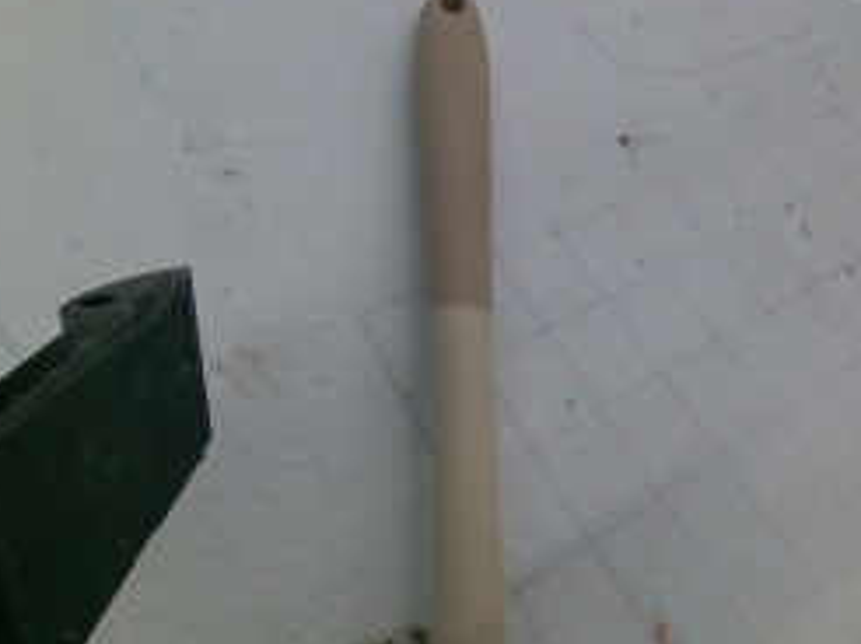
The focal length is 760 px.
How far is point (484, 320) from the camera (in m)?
0.18
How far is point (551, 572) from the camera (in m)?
0.16
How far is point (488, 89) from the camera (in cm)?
23.0
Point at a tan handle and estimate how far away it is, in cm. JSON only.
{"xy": [449, 33], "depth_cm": 23.2}
